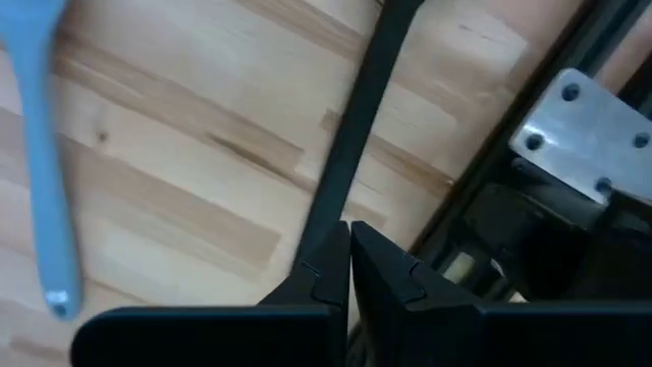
Which one's further back, point (515, 218) or point (74, 326)?
Answer: Point (74, 326).
How far from the camera would you say point (170, 212) is? I need it in centimetres.
Answer: 21.4 cm.
Quick one: point (578, 72) nearer the lens than point (457, 165)?
Answer: Yes.
Not the pixel distance, the real one: how far is point (457, 165) from point (394, 80)? I need it in centimetres.
Answer: 6.7 cm.
What depth does the camera see point (474, 85) at? I need it in centimetres.
Answer: 19.2 cm.
